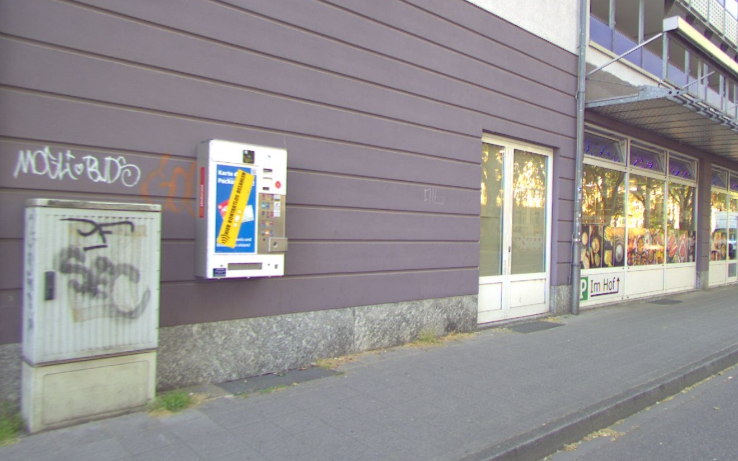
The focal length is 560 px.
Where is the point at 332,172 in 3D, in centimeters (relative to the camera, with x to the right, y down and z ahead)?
(-35, -54, 536)

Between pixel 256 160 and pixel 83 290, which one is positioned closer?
pixel 83 290

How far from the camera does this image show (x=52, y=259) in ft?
11.3

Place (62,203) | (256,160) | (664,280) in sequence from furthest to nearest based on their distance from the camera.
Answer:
(664,280) → (256,160) → (62,203)

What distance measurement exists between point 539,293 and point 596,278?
179cm

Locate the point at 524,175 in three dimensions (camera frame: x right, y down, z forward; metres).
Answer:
(2.24, -0.76, 7.91)

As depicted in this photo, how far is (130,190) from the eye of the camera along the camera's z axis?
4099 millimetres

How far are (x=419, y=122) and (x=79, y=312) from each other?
388 cm

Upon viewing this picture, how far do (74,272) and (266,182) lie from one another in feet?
5.11

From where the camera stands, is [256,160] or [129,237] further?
[256,160]

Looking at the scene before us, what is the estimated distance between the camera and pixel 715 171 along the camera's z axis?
45.7 feet

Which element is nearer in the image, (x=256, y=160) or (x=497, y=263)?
(x=256, y=160)

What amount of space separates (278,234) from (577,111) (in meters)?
5.87

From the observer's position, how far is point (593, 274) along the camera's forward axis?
9.25 meters

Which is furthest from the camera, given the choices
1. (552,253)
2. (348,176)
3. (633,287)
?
(633,287)

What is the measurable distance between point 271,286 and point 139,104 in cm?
177

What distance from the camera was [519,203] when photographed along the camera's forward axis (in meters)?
7.79

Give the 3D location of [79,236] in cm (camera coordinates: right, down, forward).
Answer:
(-182, 4, 355)

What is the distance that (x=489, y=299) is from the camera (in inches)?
287

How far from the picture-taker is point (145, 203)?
3828mm

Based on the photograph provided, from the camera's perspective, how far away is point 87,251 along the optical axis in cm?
359

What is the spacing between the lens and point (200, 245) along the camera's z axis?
4443 mm

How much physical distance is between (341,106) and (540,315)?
4.36 meters
